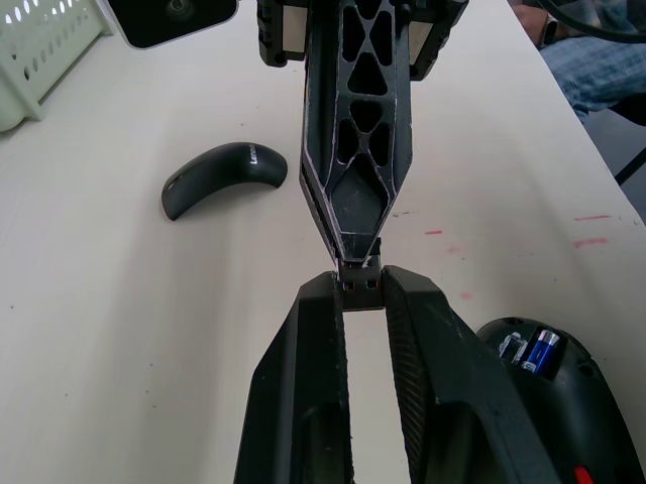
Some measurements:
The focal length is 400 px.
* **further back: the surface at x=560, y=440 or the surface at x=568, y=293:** the surface at x=568, y=293
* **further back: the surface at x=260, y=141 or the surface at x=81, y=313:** the surface at x=260, y=141
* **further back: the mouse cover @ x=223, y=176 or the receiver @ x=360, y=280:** the mouse cover
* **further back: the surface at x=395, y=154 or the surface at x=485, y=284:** the surface at x=485, y=284
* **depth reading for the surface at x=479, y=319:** 24.0 centimetres
